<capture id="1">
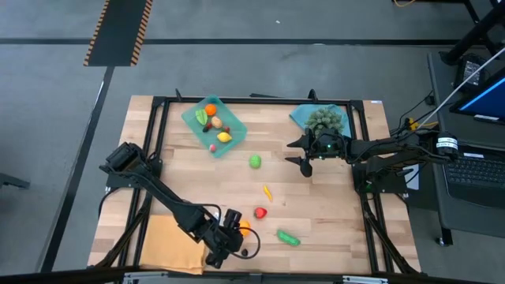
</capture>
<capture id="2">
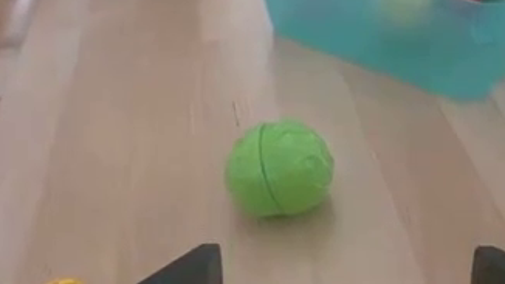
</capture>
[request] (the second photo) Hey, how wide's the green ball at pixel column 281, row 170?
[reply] 5.3 cm
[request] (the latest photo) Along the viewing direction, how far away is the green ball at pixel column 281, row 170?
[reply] 23.5 cm
